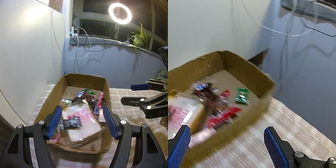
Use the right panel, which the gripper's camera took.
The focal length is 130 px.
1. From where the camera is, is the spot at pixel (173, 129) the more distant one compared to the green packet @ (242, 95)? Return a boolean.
false
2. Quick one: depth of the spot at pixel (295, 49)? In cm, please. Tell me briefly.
The spot at pixel (295, 49) has a depth from the camera of 61.3 cm.
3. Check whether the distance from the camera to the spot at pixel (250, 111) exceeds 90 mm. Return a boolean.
true
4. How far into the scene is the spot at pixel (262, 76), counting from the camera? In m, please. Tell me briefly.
The estimated depth of the spot at pixel (262, 76) from the camera is 0.244 m.
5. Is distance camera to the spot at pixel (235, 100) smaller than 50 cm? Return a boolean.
true
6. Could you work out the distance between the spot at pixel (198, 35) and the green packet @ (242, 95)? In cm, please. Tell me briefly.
As the crow flies, the spot at pixel (198, 35) to the green packet @ (242, 95) is 22.6 cm.
